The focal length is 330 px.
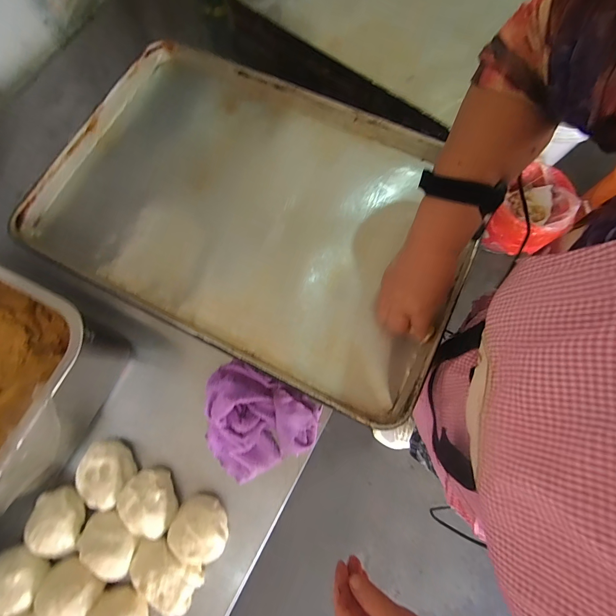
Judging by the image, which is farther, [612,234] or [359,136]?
[359,136]

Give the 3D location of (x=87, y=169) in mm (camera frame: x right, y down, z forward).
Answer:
(-343, -216, 499)

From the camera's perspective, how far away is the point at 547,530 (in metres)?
0.208

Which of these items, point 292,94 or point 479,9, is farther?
point 479,9

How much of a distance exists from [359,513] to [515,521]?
1125 mm

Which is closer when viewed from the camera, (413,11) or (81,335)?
(81,335)

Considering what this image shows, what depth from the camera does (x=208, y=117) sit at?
51.6cm

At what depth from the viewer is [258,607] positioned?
1.151 m

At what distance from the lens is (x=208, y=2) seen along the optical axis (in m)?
0.622

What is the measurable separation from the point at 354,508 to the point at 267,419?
3.157ft

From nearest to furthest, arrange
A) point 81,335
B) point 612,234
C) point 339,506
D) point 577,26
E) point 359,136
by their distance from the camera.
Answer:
point 612,234
point 577,26
point 81,335
point 359,136
point 339,506

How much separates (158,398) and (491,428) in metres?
0.426

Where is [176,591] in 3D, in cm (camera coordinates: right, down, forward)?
(-15.8, 33.6, 40.1)

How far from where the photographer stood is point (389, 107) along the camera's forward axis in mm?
516

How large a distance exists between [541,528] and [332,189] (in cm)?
44.0

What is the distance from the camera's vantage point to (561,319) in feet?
0.712

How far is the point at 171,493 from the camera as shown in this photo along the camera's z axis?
0.432m

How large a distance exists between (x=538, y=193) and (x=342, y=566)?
1.393 m

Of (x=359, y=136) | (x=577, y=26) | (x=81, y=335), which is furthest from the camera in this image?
(x=359, y=136)

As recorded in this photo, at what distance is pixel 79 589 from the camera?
39.0 centimetres

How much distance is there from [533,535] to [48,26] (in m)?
1.027

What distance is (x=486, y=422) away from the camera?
0.820ft

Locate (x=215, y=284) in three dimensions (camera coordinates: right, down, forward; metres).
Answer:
(-0.130, -0.034, 0.458)
